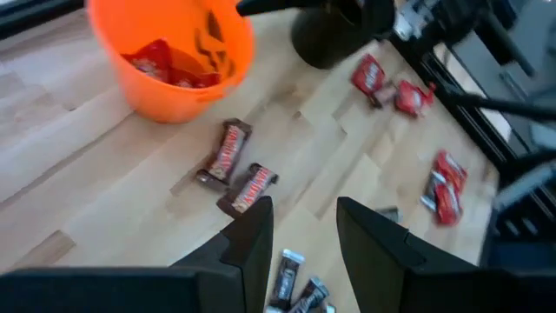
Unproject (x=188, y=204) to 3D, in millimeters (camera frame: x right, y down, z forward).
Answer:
(-107, 53, 327)

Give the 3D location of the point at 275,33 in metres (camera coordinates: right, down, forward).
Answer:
(-0.008, -0.208, 0.465)

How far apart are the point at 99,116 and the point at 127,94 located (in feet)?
0.139

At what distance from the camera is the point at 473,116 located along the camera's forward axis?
25.49 inches

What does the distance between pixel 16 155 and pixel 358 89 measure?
0.486 metres

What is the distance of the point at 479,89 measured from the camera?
72.2 cm

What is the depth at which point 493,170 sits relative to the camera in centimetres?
65.1

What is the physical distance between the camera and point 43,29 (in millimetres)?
309

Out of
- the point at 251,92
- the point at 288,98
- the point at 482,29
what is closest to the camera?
the point at 251,92

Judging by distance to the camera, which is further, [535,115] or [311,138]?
[535,115]

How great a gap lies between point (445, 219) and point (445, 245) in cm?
4.7

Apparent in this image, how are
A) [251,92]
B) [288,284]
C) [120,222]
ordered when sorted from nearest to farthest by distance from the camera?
1. [120,222]
2. [288,284]
3. [251,92]

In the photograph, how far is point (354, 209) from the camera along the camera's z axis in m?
0.092

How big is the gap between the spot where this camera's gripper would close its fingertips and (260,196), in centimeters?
24.5

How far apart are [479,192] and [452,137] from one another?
131mm

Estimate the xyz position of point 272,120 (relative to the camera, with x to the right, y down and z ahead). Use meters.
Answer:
(-0.012, -0.057, 0.413)

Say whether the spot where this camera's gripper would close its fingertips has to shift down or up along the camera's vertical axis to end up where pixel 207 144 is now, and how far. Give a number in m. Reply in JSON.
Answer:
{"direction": "up", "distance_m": 0.038}

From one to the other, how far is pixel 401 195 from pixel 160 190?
39.0 cm

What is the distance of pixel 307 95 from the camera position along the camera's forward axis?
0.458 m

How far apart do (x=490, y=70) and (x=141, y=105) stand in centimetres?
347.1

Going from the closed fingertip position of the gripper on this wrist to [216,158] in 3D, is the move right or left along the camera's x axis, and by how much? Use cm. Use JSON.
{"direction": "left", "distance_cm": 8.7}

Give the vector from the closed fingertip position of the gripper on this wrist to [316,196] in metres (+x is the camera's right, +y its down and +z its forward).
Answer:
(0.042, 0.036, 0.300)

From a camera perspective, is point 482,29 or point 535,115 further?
point 482,29

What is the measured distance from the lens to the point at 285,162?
1.322ft

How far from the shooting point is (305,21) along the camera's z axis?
1.380 ft

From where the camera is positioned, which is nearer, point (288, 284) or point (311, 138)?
point (288, 284)

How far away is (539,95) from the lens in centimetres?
294.0
